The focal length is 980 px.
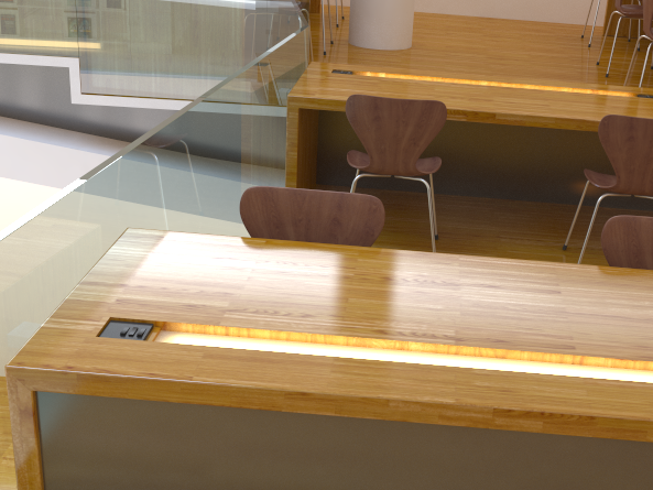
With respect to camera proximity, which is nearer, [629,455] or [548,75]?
[629,455]

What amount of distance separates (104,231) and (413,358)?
938 millimetres

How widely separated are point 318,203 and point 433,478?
98 centimetres

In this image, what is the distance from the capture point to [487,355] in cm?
201

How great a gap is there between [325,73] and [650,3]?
5.94ft

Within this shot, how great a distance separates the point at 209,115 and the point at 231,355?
4.96ft

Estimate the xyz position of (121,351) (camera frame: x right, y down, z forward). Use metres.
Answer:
(-0.40, 0.21, 1.93)

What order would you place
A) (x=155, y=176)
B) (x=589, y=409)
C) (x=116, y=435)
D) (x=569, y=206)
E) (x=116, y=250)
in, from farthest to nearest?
(x=569, y=206), (x=155, y=176), (x=116, y=250), (x=116, y=435), (x=589, y=409)

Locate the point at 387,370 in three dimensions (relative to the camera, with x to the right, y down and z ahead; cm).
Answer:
(12, 25, 190)

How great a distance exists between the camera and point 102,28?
4760 millimetres

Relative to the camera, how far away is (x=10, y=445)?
2127 millimetres

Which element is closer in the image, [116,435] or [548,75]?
[116,435]

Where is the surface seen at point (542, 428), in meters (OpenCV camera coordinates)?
(0.40, 0.34, 1.78)

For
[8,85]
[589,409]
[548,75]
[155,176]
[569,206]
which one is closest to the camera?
[589,409]

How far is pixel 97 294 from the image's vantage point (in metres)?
2.18

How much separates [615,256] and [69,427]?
1.46 m

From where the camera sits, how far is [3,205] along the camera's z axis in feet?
30.5

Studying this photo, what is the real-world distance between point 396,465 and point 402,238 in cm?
247

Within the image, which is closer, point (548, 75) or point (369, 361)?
point (369, 361)

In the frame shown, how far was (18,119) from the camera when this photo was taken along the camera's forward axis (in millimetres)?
5185

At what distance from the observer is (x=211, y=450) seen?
6.22ft

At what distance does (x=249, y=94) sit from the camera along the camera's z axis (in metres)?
3.76

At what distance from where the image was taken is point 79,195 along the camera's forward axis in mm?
2348
